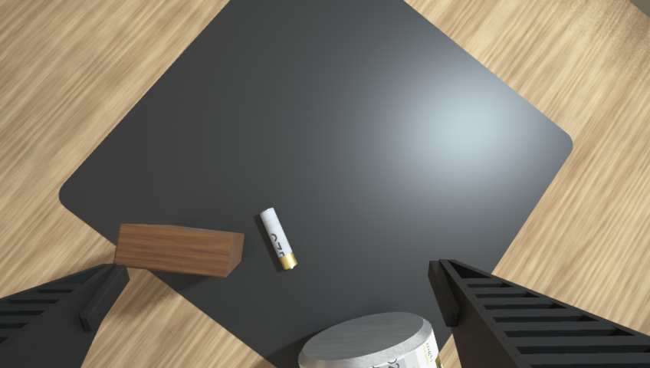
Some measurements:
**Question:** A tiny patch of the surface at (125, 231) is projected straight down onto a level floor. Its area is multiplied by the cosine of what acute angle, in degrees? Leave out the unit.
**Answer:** 0

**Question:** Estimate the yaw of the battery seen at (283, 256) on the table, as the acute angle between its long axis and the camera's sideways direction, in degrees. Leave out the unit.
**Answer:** 66

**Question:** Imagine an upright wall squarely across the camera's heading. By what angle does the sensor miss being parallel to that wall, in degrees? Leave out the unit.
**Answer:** 80

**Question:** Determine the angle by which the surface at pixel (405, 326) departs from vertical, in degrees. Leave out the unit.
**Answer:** 0

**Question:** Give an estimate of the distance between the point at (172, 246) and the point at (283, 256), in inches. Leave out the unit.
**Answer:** 4.2

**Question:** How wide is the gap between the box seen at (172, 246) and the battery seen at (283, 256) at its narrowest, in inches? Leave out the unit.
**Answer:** 0.6

